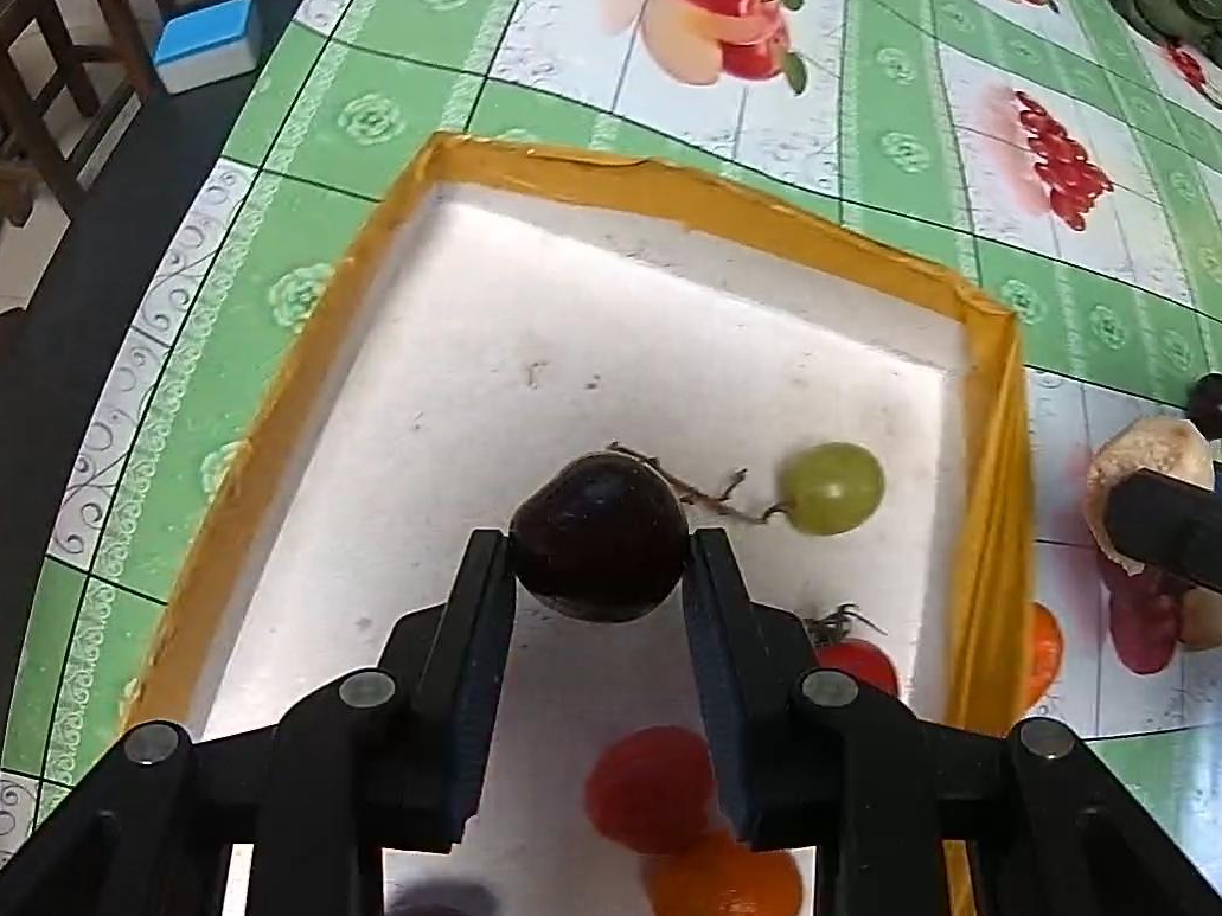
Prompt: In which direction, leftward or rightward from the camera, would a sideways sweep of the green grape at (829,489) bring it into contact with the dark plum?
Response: leftward

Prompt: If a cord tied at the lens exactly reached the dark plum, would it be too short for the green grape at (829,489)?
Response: yes

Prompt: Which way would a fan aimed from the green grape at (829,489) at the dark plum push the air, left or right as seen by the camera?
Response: left

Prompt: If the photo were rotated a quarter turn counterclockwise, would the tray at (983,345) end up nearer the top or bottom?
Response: top

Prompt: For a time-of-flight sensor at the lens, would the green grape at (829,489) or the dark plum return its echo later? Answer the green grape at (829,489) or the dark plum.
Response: the green grape

